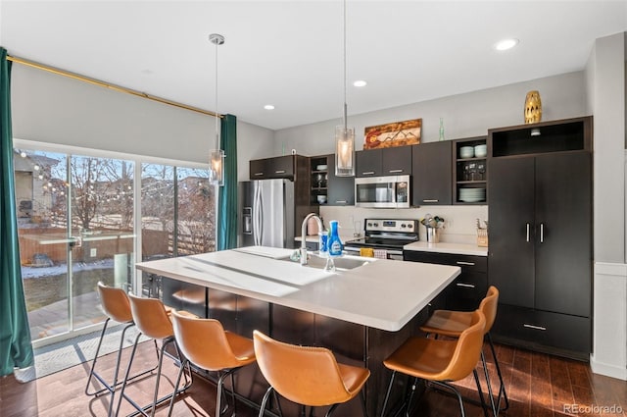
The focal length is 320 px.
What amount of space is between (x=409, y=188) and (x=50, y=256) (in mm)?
4061

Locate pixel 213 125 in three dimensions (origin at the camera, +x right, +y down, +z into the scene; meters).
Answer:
(-1.49, -1.23, 4.71)

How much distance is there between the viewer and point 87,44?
8.78 feet

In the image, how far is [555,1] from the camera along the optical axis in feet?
7.11

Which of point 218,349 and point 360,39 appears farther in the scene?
point 360,39

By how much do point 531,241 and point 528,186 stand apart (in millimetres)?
533

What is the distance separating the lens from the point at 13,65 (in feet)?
9.42

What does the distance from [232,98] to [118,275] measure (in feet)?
8.42

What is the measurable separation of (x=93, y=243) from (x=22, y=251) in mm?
619

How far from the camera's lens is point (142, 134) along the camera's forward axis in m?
3.87

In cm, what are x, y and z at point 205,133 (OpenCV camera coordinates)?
(-157, -108, 461)

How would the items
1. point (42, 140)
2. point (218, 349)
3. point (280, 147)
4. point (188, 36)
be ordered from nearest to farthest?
point (218, 349), point (188, 36), point (42, 140), point (280, 147)

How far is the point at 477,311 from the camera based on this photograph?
6.17 feet

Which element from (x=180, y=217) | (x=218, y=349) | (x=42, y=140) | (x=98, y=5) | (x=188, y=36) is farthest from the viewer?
(x=180, y=217)

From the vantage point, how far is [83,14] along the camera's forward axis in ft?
7.42

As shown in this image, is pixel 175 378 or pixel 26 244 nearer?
pixel 175 378

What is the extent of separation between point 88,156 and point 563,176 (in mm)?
4804

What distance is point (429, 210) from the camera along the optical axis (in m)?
4.23

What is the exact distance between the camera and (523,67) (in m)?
3.19

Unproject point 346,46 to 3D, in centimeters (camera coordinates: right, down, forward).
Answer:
(28, -139, 274)

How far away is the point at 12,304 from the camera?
274cm

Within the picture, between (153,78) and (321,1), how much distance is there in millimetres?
2174

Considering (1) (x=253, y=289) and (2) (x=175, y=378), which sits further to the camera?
(2) (x=175, y=378)
